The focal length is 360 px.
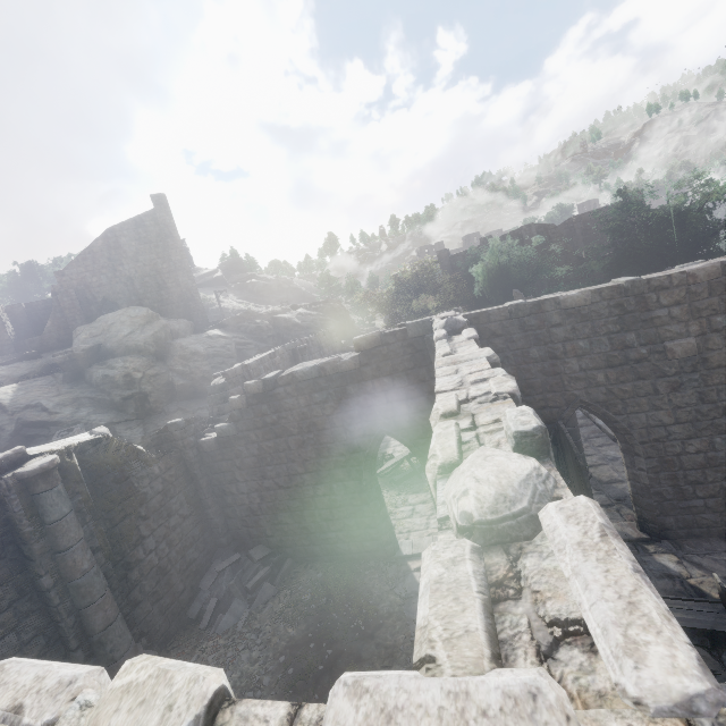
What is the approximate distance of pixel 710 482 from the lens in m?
9.02

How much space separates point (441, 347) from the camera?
17.8ft

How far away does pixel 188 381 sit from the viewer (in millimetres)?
27469

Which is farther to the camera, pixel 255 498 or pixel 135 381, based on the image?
pixel 135 381

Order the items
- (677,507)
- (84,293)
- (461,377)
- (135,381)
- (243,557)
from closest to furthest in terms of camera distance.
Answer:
(461,377) < (677,507) < (243,557) < (135,381) < (84,293)

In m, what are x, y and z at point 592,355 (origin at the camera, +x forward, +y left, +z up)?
(8.97, -5.68, 0.18)

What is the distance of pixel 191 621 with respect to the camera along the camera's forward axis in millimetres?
10508

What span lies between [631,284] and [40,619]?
48.0 ft

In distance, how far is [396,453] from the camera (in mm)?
19203

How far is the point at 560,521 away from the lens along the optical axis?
53.5 inches

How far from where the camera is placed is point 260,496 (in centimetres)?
1205

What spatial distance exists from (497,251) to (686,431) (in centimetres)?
2557

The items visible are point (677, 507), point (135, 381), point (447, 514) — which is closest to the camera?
point (447, 514)

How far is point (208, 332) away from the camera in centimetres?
3052

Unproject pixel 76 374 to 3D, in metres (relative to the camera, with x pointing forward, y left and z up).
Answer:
(26.42, 20.85, -0.87)

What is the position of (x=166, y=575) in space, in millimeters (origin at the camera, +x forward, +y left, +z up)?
(10305, 5587, -6038)

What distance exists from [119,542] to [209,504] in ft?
9.95

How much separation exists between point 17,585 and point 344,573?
7737mm

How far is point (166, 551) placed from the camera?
1051cm

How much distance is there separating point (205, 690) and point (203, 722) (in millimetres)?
74

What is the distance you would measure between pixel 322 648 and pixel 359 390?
21.1 ft

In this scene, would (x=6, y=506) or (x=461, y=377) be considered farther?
(x=6, y=506)

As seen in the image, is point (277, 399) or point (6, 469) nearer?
point (6, 469)
